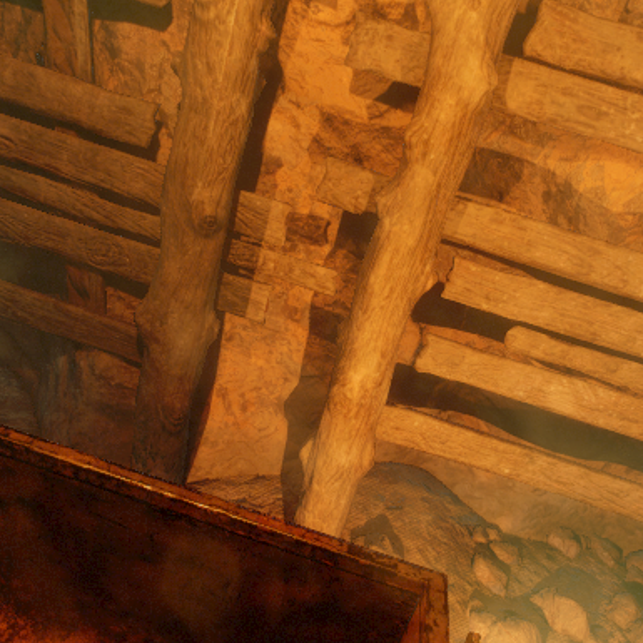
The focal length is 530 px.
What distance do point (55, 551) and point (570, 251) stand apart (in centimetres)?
265

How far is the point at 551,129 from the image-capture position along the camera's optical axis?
2.94 m

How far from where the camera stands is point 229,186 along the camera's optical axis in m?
2.83

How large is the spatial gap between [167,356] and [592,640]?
3138 millimetres

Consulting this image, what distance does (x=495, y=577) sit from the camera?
3562 mm

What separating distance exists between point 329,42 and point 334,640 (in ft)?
9.04

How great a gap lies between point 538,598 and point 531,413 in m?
1.24

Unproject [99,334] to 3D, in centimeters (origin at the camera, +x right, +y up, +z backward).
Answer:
(-140, -9, -352)

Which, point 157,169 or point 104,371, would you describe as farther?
point 104,371

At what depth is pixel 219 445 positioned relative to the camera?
12.8 feet

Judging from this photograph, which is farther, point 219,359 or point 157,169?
point 219,359

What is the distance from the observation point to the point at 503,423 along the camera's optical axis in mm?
3984

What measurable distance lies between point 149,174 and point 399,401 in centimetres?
229

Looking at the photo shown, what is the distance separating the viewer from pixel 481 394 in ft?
13.2

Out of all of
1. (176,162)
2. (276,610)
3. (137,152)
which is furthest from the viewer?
(137,152)

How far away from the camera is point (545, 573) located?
386cm

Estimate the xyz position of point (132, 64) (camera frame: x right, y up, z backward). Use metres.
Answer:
(-1.07, 1.47, -3.16)

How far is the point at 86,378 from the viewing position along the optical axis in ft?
12.0

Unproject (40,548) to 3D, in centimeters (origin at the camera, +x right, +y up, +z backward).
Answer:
(-83, -68, -166)

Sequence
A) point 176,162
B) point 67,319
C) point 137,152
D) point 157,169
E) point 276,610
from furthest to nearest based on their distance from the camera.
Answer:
1. point 67,319
2. point 137,152
3. point 157,169
4. point 176,162
5. point 276,610

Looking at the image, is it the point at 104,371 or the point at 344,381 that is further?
the point at 104,371

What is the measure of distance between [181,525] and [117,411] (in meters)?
2.31

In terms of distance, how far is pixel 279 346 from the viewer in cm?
381
